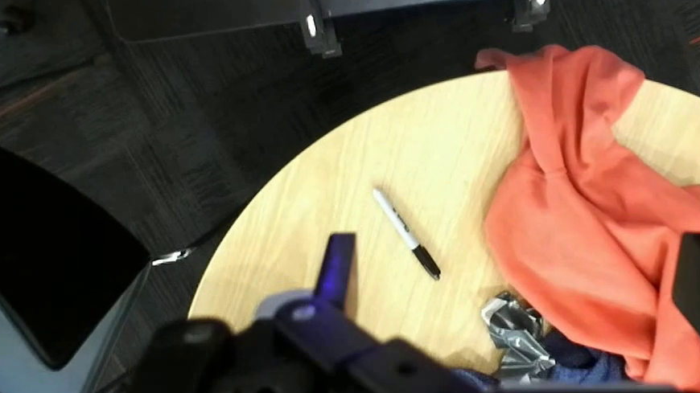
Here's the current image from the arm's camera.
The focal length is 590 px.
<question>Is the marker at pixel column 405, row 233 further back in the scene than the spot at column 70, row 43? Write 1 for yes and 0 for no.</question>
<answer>0</answer>
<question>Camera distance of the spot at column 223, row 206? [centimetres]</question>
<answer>147.5 cm or so.</answer>
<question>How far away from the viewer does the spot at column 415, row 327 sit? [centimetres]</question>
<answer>The camera is 72.8 cm from the spot at column 415, row 327.</answer>
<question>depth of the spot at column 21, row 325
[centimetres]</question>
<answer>About 68.9 cm.</answer>
